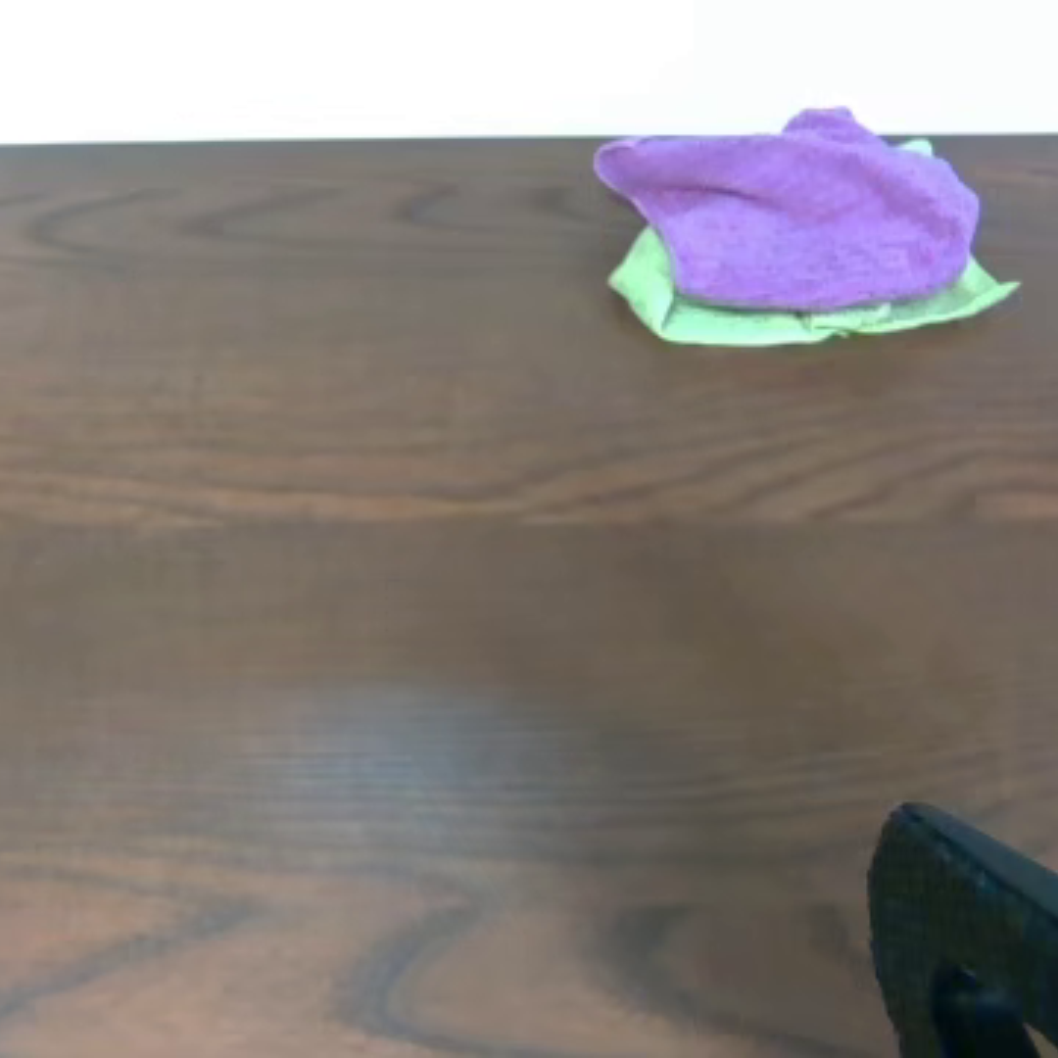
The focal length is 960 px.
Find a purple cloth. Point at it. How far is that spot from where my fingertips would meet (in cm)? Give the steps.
Where the fingertips would meet: pixel (400, 874), depth ≈ 9.5 cm
Purple cloth: pixel (812, 221), depth ≈ 54.2 cm
Forward = object depth - fingertip depth = 54.2 - 9.5 = 44.7 cm
Right of the fingertips ≈ 23.5 cm
Down from the fingertips ≈ -20.8 cm
Straight-line distance = sqrt(forward^2 + right^2 + down^2) = sqrt(44.7^2 + 23.5^2 + (-20.8)^2) = 54.6 cm
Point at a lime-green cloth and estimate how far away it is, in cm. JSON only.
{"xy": [689, 321], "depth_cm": 54.1}
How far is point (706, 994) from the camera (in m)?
0.33
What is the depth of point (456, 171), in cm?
64.6
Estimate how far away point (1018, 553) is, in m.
0.45
